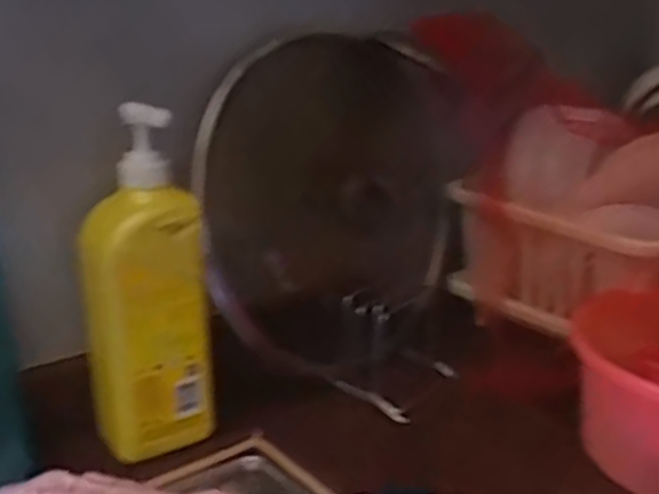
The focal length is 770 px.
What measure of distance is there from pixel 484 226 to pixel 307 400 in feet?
0.89

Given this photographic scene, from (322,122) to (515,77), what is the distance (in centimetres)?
35.0

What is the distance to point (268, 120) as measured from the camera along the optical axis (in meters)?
0.87

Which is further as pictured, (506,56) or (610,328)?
(506,56)

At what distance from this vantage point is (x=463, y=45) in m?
1.04

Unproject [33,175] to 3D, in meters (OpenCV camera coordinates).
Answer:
(-0.280, -0.068, 0.746)

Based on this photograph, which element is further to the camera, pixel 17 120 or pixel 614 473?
pixel 17 120

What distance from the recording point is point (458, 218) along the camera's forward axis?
85.7 cm

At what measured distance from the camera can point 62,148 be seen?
2.410 ft

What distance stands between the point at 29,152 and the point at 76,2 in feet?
0.50

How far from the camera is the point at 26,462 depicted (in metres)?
0.60

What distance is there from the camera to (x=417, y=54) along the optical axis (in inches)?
28.46

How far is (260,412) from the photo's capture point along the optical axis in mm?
746

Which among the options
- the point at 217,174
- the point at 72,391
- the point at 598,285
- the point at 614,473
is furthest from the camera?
the point at 217,174

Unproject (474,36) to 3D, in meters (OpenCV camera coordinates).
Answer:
(0.191, -0.279, 1.015)

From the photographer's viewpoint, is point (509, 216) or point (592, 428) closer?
point (592, 428)

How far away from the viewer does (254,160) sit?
914 mm

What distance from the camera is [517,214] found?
78.4 centimetres

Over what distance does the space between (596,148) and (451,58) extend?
0.983 feet

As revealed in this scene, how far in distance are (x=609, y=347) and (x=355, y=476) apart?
10.12 inches

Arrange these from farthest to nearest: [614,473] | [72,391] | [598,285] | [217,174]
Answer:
[217,174] → [598,285] → [72,391] → [614,473]

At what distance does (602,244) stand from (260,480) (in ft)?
1.23

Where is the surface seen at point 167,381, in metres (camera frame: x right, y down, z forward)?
(-0.135, 0.112, 0.652)
